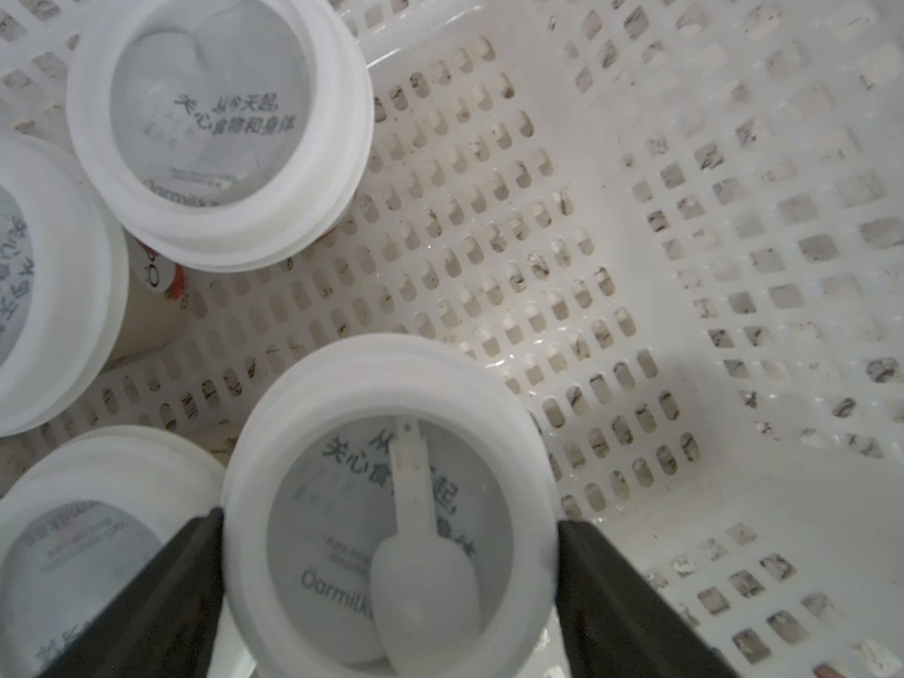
How much up-down offset separates the basket @ (801, 136) from the TCP's approach line in the tool frame?
up 6.7cm
Approach-axis distance from fingertips to the basket @ (801, 136), please.
roughly 4.1cm
In this picture, the basket @ (801, 136) is left of the gripper or right?
right
